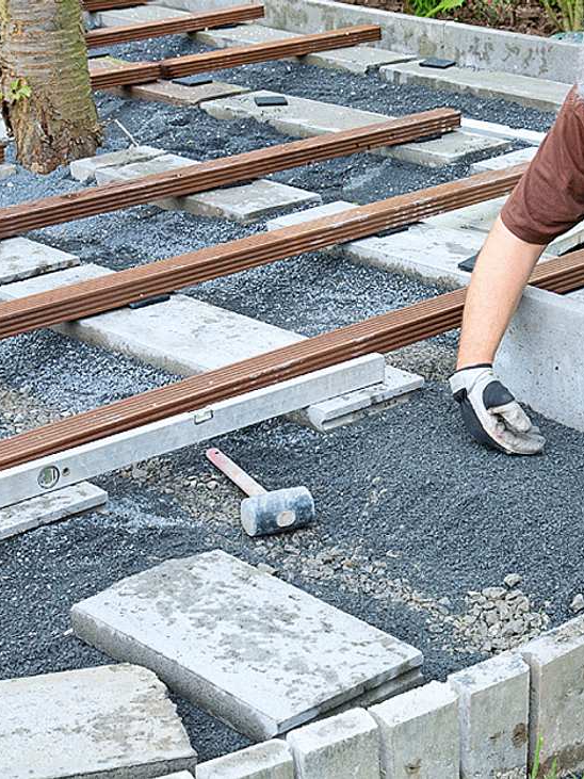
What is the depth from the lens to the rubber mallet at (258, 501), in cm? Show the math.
Edges: (207, 458), (315, 506)
Physical size across the line of sight ≈ 29.4 cm
Size in the image = sqrt((315 - 207)^2 + (506 - 458)^2) = 118 px
Focal length ≈ 1430 px
Distance from the camera = focal length * physical size / size in the image = 1430 * 29.4 / 118 = 356.3 cm
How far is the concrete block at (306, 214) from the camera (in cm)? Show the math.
Edges: (265, 227), (354, 204)
Physical size across the line of sight ≈ 37.1 cm
Size in the image = sqrt((354 - 265)^2 + (227 - 204)^2) = 92 px
Distance from the camera = focal length * physical size / size in the image = 1430 * 37.1 / 92 = 576.7 cm
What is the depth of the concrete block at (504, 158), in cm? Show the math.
Edges: (470, 169), (537, 150)
Physical size across the line of sight ≈ 31.5 cm
Size in the image = sqrt((537 - 470)^2 + (169 - 150)^2) = 70 px
Distance from the camera = focal length * physical size / size in the image = 1430 * 31.5 / 70 = 643.5 cm
